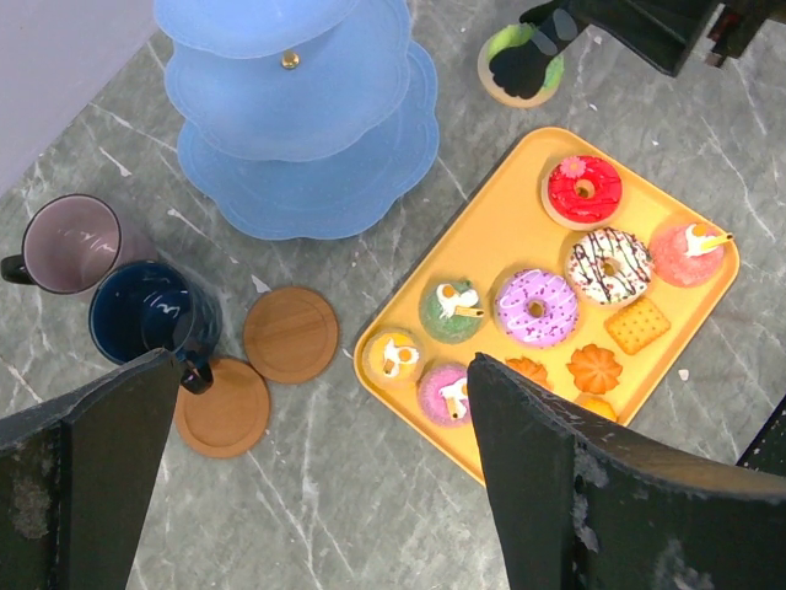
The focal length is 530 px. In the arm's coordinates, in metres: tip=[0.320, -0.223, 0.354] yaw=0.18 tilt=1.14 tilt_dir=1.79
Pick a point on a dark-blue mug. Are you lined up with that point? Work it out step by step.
Dark-blue mug: pixel (151, 314)
Going straight down, the gripper lands at: (371, 413)
Gap right in the image: about -0.209 m
Gap up in the image: about 0.091 m
Image right, in the arm's axes = (cos(yaw), sin(yaw)) = (cos(0.18), sin(0.18)) = (0.984, 0.179)
Image up, in the arm's axes = (-sin(yaw), cos(yaw)) = (-0.179, 0.984)
Move = gap right * image right + gap up * image up = -0.209 * (0.984, 0.179) + 0.091 * (-0.179, 0.984) = (-0.222, 0.052) m
Target = tip + move = (0.320, -0.223) + (-0.222, 0.052) = (0.098, -0.171) m
Distance to move = sqrt((-0.222)^2 + 0.052^2) = 0.228 m
Lined up (within 0.02 m)? 0.228 >= 0.02, so no
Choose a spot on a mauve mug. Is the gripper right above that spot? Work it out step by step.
Mauve mug: pixel (73, 242)
Going straight down, the gripper lands at: (371, 413)
Gap right in the image: about -0.274 m
Gap up in the image: about 0.149 m
Image right, in the arm's axes = (cos(yaw), sin(yaw)) = (cos(0.18), sin(0.18)) = (0.984, 0.179)
Image up, in the arm's axes = (-sin(yaw), cos(yaw)) = (-0.179, 0.984)
Move = gap right * image right + gap up * image up = -0.274 * (0.984, 0.179) + 0.149 * (-0.179, 0.984) = (-0.296, 0.098) m
Target = tip + move = (0.320, -0.223) + (-0.296, 0.098) = (0.024, -0.125) m
Distance to move = sqrt((-0.296)^2 + 0.098^2) = 0.312 m
Lined up (within 0.02 m)? 0.312 >= 0.02, so no
